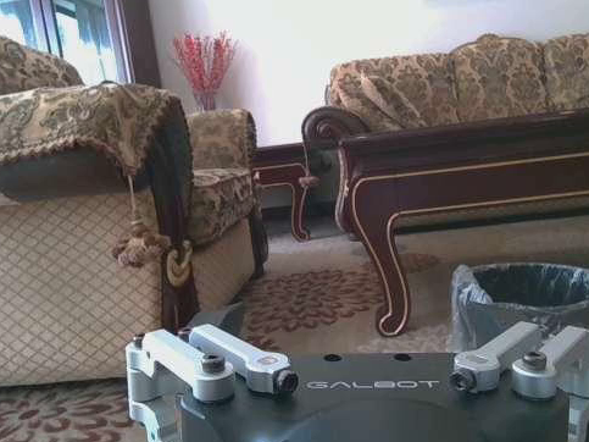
Check: point 500,216 nearer than 1 m to camera?
No
Taking depth into account, what's the distance between point 514,181 and point 117,371? Report lengths in m. Leave out the unit.
1.00
What's the depth to point 534,297? Report lengths in m. Leave out the unit.
0.78
